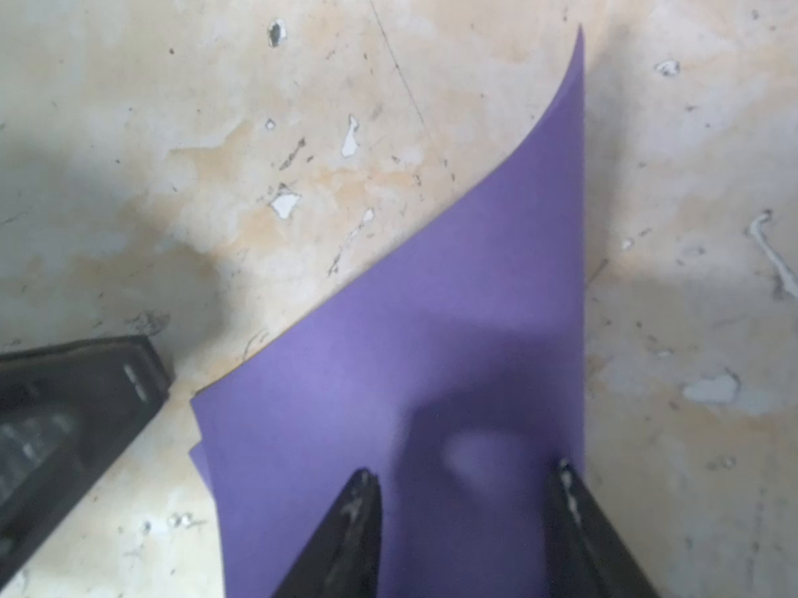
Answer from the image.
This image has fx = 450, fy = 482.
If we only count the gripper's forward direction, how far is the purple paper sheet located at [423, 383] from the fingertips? 16 millimeters
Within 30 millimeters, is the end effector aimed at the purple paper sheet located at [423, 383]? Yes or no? Yes
